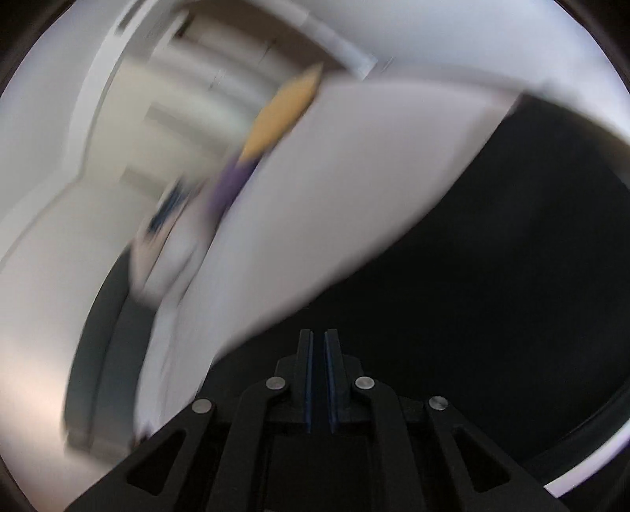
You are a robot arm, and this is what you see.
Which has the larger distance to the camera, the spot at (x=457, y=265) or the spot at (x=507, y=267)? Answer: the spot at (x=457, y=265)
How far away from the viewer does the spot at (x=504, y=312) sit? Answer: about 3.8 inches
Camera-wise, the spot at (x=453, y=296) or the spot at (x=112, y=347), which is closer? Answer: the spot at (x=453, y=296)
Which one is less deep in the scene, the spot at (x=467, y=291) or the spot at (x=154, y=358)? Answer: the spot at (x=467, y=291)
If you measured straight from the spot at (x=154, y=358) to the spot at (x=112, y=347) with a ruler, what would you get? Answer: about 17.3 inches
